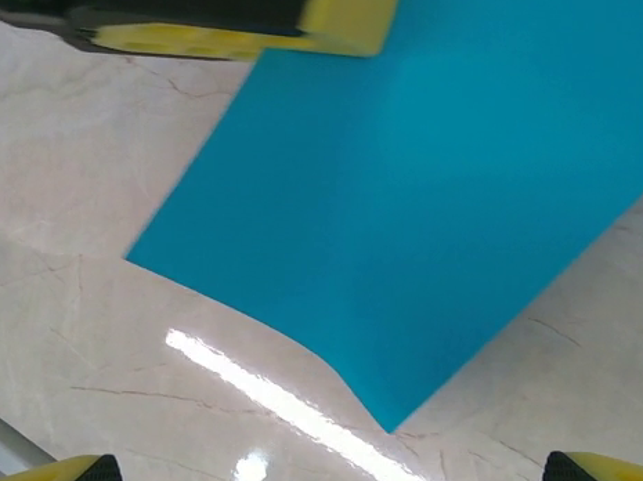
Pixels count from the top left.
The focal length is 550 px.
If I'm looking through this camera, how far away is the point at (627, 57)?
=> roughly 12.5 centimeters
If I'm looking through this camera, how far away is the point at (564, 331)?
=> roughly 15.9 centimeters
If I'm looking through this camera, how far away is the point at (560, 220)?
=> roughly 12.9 centimeters
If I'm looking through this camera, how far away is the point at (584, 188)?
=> roughly 12.7 centimeters
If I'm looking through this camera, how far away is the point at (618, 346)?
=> roughly 15.5 centimeters
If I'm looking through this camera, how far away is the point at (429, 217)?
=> roughly 13.7 centimeters
